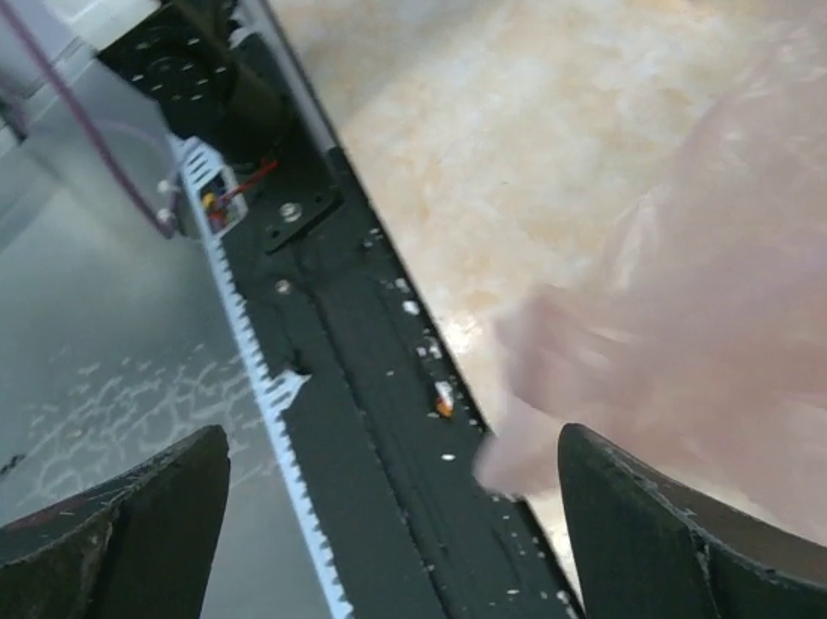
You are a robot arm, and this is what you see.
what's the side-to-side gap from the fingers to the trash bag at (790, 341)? 17.9 centimetres right
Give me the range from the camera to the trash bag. 29.5 centimetres
